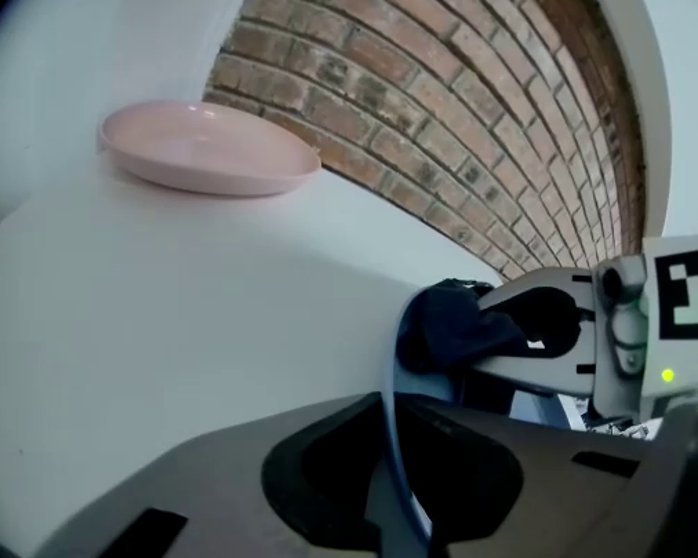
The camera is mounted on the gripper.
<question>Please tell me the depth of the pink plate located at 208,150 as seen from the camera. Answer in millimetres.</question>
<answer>I'd estimate 213 mm.</answer>
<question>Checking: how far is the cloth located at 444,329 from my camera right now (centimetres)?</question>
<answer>It's roughly 12.5 cm from the lens.</answer>
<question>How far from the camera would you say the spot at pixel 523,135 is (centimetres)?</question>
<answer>Depth: 30.4 cm.</answer>
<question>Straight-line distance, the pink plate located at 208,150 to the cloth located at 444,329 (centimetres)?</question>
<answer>Approximately 31.3 cm.</answer>
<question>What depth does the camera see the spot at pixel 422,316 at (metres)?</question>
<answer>About 0.134 m from the camera.</answer>
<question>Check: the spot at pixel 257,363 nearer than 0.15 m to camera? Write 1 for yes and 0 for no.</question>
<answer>1</answer>
